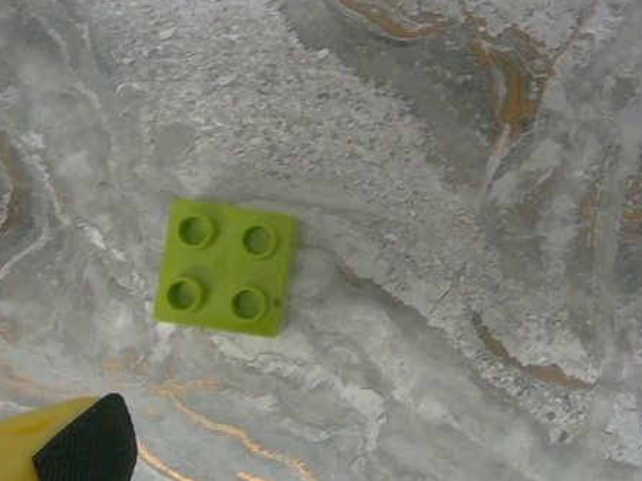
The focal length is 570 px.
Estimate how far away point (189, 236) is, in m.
0.144
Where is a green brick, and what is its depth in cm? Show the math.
Pixel: (228, 263)
Opposite edges: (163, 258), (289, 278)
Apparent span = √((289 − 163)² + (278 − 258)²) = 128 px
Physical span ≈ 3.2 cm
Depth = focal length × physical span / apparent span = 570 × 3.2 / 128 = 14.2 cm
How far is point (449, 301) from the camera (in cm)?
16.4
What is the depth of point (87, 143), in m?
0.164
